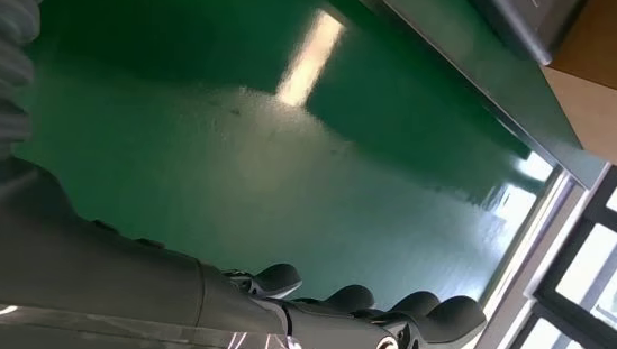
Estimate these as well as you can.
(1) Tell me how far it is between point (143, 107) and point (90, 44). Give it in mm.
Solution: 45
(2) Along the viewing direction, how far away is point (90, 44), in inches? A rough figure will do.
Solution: 10
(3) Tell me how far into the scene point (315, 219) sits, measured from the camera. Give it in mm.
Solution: 418
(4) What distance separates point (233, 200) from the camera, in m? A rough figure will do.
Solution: 0.36
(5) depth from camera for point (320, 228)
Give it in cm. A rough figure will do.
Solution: 43
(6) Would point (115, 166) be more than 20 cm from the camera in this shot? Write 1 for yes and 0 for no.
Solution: 1
